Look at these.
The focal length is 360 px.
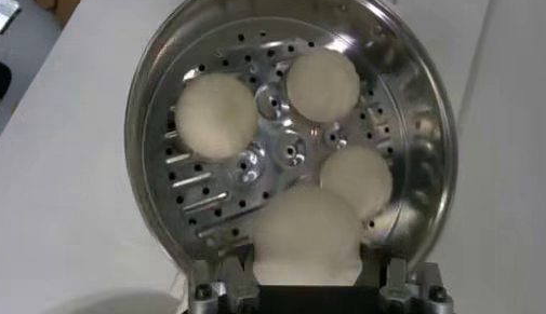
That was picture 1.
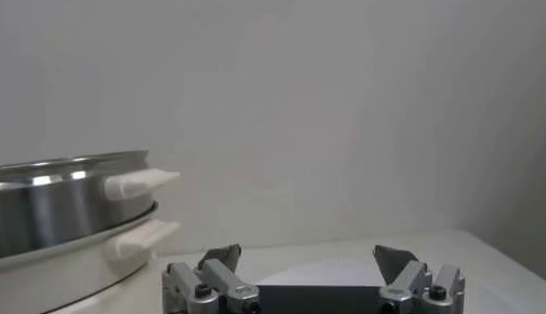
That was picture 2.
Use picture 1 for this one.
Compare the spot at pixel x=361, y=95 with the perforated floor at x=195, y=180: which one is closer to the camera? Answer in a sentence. Between the spot at pixel x=361, y=95 and the perforated floor at x=195, y=180, the one that comes first in depth is the perforated floor at x=195, y=180.
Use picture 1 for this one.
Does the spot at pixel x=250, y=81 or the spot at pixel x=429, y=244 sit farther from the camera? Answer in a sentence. Between the spot at pixel x=429, y=244 and the spot at pixel x=250, y=81, the one that lies farther from the camera is the spot at pixel x=250, y=81.
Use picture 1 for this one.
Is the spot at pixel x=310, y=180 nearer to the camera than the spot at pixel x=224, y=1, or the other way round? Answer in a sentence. The nearer to the camera, of the spot at pixel x=224, y=1 and the spot at pixel x=310, y=180, is the spot at pixel x=224, y=1.
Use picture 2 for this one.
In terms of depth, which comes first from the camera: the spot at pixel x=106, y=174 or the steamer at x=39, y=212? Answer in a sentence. Checking the spot at pixel x=106, y=174 against the steamer at x=39, y=212, the one with less depth is the steamer at x=39, y=212.
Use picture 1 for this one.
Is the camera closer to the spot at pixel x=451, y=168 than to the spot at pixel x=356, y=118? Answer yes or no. yes
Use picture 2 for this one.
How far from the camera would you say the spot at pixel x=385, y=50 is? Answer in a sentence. The spot at pixel x=385, y=50 appears at a camera distance of 65.0 cm.
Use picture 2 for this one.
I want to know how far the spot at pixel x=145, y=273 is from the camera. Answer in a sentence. Relative to the camera, the spot at pixel x=145, y=273 sits at a depth of 41.0 cm.
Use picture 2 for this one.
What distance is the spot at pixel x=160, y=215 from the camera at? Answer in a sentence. Along the camera's viewing axis, the spot at pixel x=160, y=215 is 72.9 cm out.
